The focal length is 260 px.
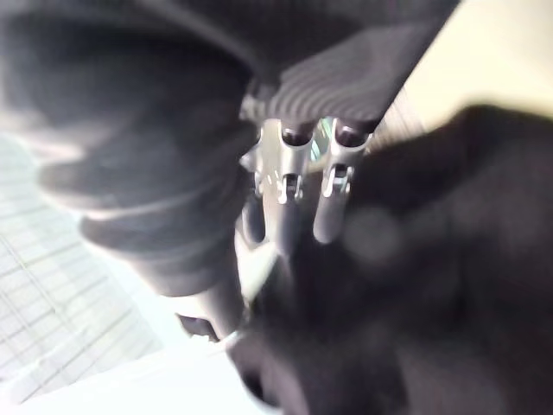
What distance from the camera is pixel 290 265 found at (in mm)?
174

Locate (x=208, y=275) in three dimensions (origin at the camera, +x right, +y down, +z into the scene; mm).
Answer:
(-20, 19, 85)

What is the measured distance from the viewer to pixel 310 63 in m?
0.063

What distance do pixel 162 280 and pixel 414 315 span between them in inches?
6.02

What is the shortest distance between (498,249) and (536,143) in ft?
0.277

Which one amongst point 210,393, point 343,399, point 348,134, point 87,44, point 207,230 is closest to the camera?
point 87,44

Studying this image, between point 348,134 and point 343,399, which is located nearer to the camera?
point 348,134

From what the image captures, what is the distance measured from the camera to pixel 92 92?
38mm

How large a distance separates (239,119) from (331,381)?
0.471ft

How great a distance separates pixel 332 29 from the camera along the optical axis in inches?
2.17

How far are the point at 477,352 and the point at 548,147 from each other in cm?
15.4

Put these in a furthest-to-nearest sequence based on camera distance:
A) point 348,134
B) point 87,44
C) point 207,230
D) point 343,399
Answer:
1. point 343,399
2. point 348,134
3. point 207,230
4. point 87,44

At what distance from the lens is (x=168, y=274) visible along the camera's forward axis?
74 mm

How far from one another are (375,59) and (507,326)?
168mm

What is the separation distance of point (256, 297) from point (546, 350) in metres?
0.157

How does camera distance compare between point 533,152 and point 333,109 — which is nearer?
point 333,109

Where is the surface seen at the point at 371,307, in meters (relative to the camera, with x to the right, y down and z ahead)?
(0.065, 0.057, 0.164)

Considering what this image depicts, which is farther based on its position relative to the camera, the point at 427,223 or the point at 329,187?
the point at 427,223

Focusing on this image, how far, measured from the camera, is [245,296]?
0.157m

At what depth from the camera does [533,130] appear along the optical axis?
0.191m

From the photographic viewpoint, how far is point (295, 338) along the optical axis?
14.6 cm

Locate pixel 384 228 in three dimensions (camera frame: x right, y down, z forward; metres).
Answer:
(0.086, 0.009, 0.195)

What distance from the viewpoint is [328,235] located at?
0.147 metres
